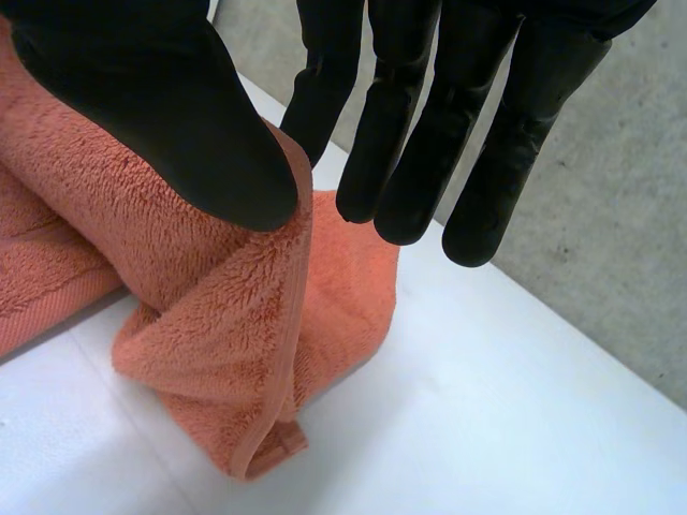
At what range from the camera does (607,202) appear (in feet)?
1.771

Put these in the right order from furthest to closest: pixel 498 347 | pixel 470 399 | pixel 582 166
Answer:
1. pixel 582 166
2. pixel 498 347
3. pixel 470 399

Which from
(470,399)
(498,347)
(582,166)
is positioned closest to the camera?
(470,399)

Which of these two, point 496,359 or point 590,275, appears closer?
point 496,359

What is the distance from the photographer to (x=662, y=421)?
18.83 inches

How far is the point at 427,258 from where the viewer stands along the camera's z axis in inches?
20.45

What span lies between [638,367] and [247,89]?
2.491 ft

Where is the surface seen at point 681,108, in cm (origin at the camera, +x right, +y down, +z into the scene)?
(39.4, -16.8, 48.3)

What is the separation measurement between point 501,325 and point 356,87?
0.455 metres

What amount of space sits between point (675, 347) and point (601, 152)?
262 millimetres

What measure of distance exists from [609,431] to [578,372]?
3.22 inches

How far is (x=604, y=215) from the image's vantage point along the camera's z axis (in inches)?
21.41

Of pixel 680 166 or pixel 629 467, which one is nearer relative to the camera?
pixel 629 467

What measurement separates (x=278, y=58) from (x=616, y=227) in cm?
62.7

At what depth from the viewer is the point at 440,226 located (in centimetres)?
64.4

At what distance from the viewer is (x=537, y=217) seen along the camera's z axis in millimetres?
589

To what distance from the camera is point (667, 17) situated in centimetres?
47.6

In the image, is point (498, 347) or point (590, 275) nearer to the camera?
point (498, 347)

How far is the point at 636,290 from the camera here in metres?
0.539

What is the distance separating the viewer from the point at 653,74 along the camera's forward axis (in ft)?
1.611

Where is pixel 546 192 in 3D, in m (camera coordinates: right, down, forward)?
(0.284, -0.084, 0.577)

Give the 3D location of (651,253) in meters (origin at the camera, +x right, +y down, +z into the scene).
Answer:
(0.389, 0.000, 0.524)

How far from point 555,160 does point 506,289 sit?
7.28 inches
